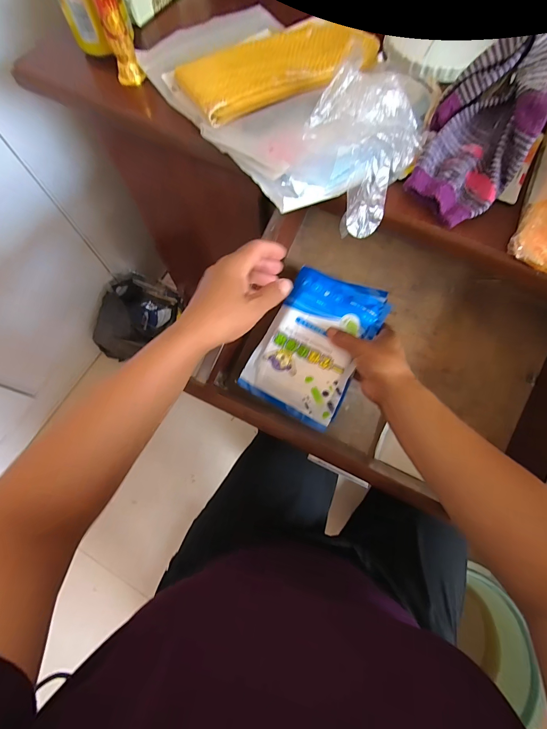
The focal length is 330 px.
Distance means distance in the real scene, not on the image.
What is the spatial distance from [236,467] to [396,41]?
0.567m

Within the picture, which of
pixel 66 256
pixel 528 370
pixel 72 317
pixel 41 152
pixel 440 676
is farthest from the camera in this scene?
pixel 72 317

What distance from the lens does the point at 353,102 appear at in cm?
25.1

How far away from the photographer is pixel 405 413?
32.4 centimetres

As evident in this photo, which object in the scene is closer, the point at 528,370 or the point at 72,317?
the point at 528,370

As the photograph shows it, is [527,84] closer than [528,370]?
Yes

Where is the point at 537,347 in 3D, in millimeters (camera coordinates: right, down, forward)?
(324, -21, 404)

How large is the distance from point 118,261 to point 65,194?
21.3 cm

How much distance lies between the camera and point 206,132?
32.0 centimetres

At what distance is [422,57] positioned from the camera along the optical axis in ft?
1.147

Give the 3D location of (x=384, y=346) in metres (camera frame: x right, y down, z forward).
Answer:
(0.122, -0.020, 0.363)

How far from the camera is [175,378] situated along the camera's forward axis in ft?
0.935

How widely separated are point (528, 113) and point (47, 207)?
2.571 feet

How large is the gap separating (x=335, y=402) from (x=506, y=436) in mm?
219

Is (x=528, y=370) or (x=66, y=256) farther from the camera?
(x=66, y=256)

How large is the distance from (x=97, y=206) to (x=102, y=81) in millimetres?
407

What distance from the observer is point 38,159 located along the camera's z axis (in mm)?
611

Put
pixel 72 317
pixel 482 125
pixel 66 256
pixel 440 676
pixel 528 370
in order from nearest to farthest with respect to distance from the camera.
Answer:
pixel 440 676 < pixel 482 125 < pixel 528 370 < pixel 66 256 < pixel 72 317

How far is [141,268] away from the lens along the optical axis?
0.951m

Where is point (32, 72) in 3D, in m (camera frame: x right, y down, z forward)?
(-0.283, -0.343, 0.387)

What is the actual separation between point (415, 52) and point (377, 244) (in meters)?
0.197

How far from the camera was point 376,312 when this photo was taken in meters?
0.411

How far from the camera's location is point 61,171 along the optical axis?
0.655m
